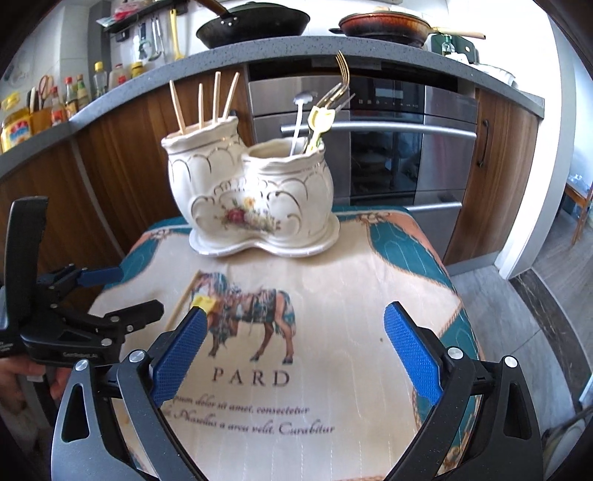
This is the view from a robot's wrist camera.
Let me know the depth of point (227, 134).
0.189 m.
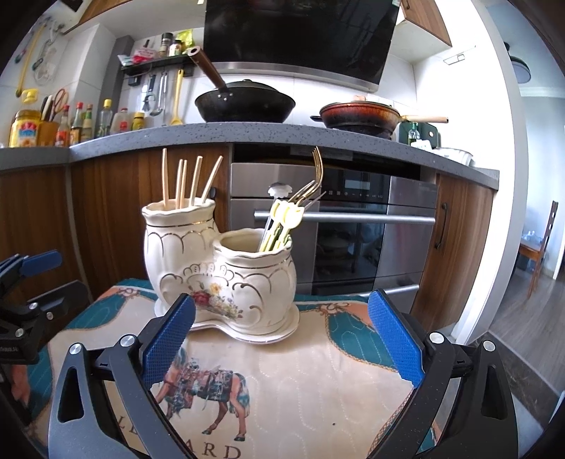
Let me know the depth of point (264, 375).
0.181 m.
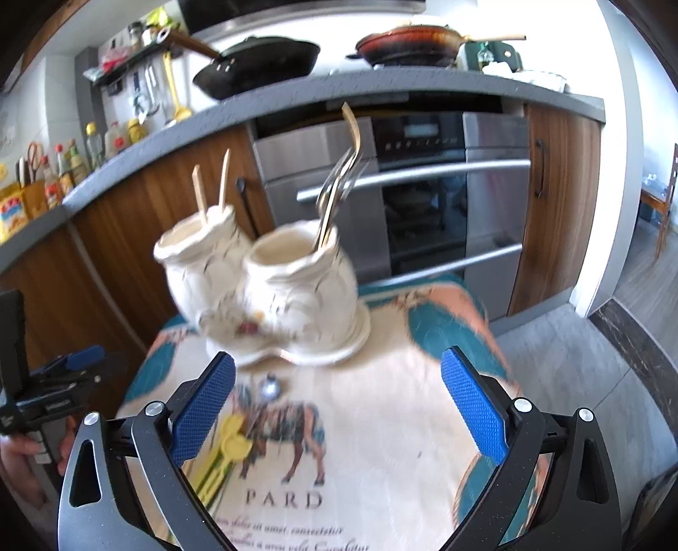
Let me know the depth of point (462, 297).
0.288 m.
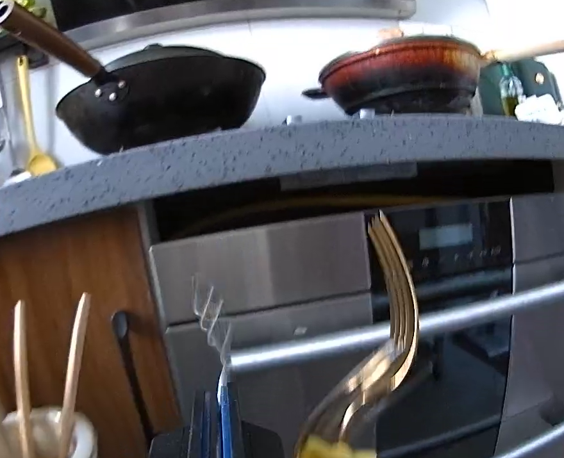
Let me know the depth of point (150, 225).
0.346 m.
